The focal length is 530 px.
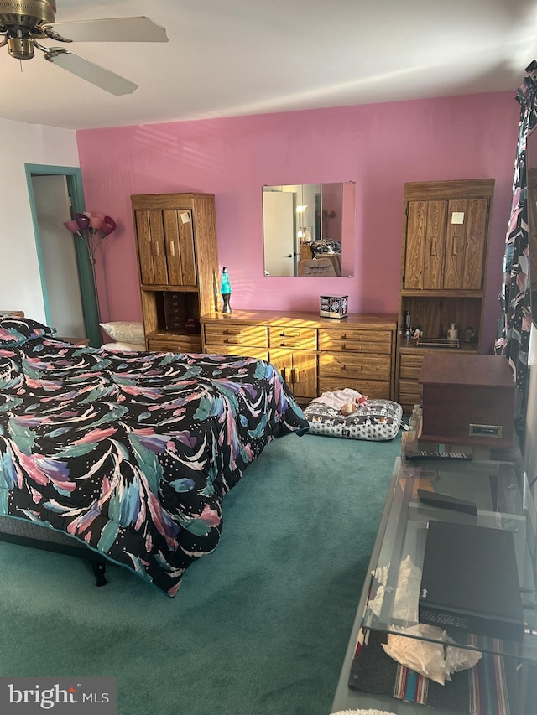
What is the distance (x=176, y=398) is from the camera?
9.67 ft

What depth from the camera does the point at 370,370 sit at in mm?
4320

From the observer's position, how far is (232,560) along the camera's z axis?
104 inches

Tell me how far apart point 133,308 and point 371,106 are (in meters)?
2.95

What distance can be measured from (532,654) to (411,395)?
10.2ft

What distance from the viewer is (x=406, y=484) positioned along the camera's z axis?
1.98 meters

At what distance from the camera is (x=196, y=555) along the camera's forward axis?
2.39 meters

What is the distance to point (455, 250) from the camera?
3.92 meters

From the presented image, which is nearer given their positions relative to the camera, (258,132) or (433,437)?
(433,437)

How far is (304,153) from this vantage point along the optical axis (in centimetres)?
455

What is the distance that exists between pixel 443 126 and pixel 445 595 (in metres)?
3.78

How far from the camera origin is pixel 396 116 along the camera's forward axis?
4.23 metres

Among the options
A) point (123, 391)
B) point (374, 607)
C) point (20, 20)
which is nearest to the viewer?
point (374, 607)

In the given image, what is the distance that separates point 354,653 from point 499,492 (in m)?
0.77

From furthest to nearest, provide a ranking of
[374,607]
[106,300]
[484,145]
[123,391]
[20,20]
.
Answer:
[106,300], [484,145], [123,391], [20,20], [374,607]

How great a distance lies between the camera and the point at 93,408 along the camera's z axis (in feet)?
9.38

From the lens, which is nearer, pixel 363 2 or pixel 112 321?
pixel 363 2

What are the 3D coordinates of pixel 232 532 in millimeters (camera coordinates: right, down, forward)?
(-197, 947, 2879)

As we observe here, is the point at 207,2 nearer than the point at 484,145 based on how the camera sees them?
Yes

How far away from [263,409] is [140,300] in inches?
99.5

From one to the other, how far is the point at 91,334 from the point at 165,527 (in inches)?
145

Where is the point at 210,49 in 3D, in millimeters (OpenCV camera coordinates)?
(-294, -1554, 2691)

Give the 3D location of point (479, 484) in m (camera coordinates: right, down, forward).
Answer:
(0.77, 0.46, 1.94)
